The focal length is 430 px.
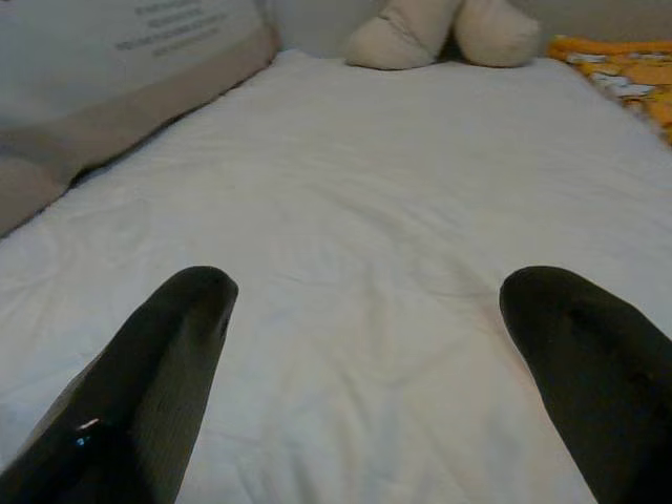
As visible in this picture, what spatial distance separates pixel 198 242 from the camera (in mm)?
450

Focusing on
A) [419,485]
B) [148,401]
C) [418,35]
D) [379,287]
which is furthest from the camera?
[418,35]

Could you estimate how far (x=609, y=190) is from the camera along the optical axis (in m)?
0.519

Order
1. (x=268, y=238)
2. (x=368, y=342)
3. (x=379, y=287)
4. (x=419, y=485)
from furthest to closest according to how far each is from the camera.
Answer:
(x=268, y=238), (x=379, y=287), (x=368, y=342), (x=419, y=485)

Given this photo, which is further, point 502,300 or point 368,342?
point 368,342

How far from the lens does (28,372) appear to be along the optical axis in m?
0.317

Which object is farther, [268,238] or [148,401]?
[268,238]

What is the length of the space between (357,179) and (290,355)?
306 millimetres

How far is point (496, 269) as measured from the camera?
397 mm

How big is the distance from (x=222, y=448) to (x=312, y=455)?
2.26 inches

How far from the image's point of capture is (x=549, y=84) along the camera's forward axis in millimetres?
895

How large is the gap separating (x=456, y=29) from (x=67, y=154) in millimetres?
940

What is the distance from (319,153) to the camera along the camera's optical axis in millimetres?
643

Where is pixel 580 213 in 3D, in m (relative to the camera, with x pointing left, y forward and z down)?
(-0.273, 0.475, -0.040)

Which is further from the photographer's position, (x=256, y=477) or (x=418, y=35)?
(x=418, y=35)

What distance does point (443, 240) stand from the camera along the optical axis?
1.441ft

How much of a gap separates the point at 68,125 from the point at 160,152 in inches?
5.35

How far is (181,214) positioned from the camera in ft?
1.627

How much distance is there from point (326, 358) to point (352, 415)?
0.164 ft

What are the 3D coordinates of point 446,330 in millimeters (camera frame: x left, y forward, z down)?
(-88, 338, 64)

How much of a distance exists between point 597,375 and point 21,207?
57.7cm

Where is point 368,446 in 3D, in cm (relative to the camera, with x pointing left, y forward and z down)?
(-2.1, 26.7, 12.3)

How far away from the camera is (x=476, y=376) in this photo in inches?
11.94
